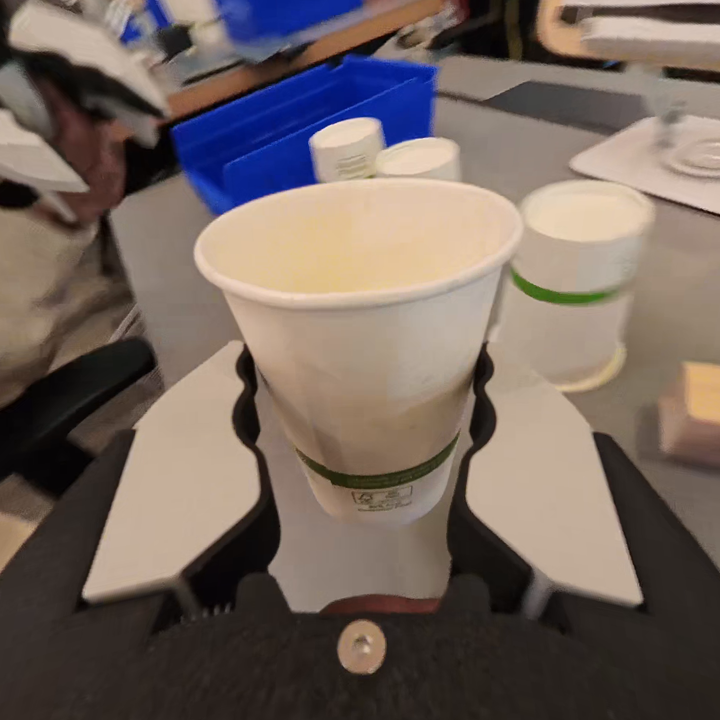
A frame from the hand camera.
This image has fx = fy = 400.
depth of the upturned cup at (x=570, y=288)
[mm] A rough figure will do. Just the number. 217
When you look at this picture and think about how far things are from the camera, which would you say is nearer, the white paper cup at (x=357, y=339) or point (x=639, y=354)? white paper cup at (x=357, y=339)
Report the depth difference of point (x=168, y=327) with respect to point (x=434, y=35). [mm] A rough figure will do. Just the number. -799
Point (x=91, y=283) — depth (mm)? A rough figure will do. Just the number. 2086
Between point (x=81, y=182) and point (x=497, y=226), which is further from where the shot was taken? point (x=81, y=182)
